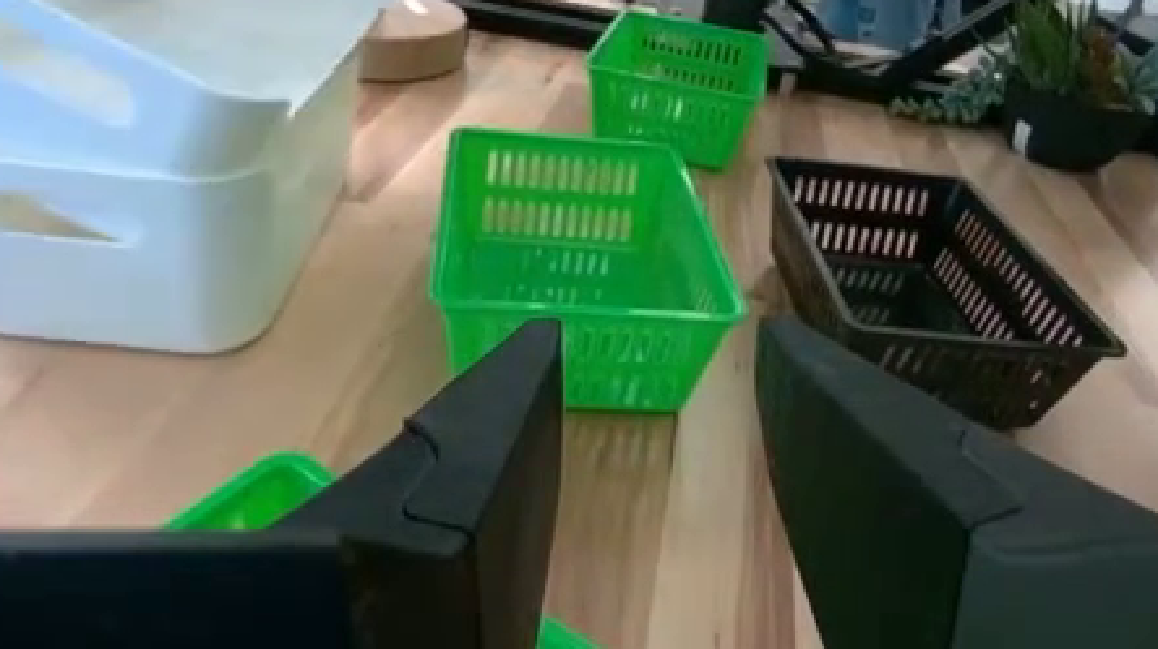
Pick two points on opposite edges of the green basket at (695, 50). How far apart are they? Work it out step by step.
Physical size: about 10.7 cm
Opposite edges: (591, 73), (757, 105)
Size in the image = sqrt((757 - 591)^2 + (105 - 73)^2) = 169 px
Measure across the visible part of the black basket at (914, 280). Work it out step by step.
Physical size: about 15.1 cm
Opposite edges: (776, 188), (1083, 371)
Size in the image = sqrt((1083 - 776)^2 + (371 - 188)^2) = 357 px
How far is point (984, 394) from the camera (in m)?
0.340
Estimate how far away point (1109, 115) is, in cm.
60.1
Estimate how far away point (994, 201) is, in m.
0.578
